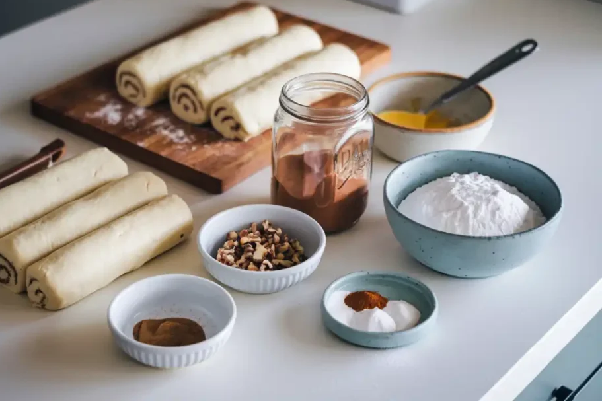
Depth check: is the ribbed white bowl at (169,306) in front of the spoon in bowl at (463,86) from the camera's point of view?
yes

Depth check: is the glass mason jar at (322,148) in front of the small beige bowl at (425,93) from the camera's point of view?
yes

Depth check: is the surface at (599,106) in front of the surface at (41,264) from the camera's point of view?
no

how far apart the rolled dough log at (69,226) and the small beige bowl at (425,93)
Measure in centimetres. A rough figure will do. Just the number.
41

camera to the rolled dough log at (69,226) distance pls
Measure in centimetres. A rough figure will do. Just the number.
120

